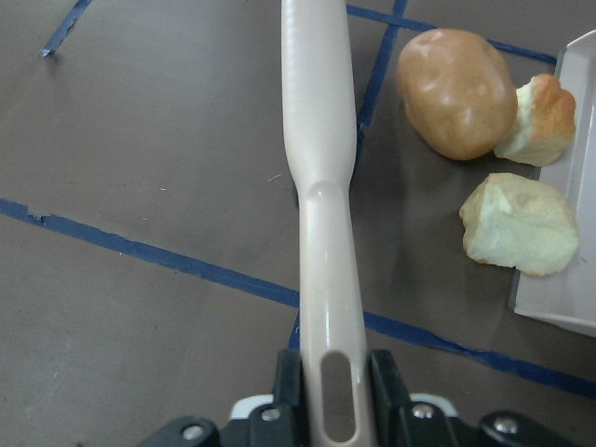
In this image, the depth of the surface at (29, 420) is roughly 23.3cm.
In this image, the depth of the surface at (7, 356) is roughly 24.4cm.
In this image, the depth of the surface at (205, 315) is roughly 25.6cm.
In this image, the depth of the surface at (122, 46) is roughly 32.9cm.
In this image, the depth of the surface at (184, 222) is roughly 27.7cm.
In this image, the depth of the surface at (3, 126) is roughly 30.1cm.
